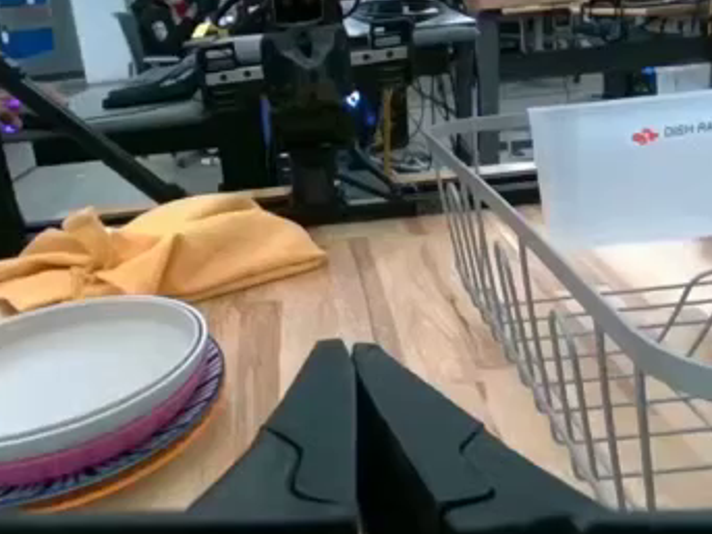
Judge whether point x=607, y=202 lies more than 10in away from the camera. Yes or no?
Yes
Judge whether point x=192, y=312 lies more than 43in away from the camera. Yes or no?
No
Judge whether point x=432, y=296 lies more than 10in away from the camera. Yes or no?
Yes
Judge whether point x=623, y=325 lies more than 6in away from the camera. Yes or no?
Yes
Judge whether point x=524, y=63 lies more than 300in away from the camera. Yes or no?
No
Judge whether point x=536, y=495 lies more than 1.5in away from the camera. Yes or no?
Yes
